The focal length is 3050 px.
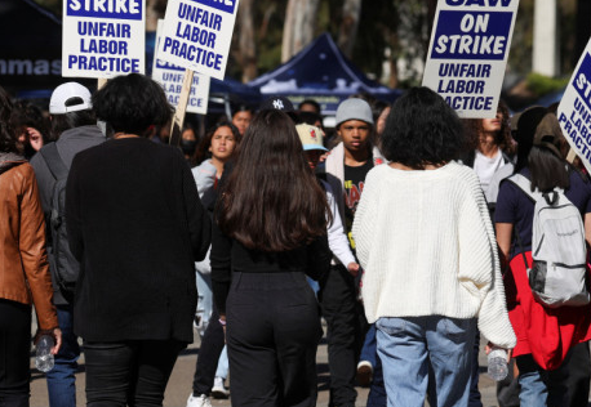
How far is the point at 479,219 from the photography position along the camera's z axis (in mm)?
12178

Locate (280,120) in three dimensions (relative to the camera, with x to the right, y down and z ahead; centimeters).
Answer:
(-6, -34, 1237)

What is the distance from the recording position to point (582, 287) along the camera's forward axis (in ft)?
47.0

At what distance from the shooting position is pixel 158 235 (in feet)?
40.0

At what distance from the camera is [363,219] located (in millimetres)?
12456

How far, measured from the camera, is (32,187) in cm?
1252

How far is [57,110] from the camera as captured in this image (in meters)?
14.9

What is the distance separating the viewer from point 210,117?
54.1m

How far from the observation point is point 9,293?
1221 centimetres

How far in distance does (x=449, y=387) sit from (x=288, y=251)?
0.84 meters

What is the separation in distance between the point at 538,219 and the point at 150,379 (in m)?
2.63

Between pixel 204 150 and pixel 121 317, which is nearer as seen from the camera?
pixel 121 317

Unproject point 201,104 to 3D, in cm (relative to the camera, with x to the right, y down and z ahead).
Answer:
(-67, -70, 2177)

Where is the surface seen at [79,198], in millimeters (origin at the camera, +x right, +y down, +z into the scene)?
(-876, -18, 12357)

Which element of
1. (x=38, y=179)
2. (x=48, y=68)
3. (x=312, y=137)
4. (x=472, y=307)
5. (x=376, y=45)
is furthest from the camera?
(x=376, y=45)

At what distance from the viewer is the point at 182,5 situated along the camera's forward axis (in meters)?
18.0

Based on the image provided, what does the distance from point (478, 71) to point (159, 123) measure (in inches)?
237

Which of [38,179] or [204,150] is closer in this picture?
[38,179]

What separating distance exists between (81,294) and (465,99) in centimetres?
624

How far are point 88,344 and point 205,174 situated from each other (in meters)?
8.26

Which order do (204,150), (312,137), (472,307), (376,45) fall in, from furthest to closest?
(376,45), (204,150), (312,137), (472,307)

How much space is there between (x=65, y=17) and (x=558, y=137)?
4.38 metres

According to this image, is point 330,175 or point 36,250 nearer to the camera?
point 36,250
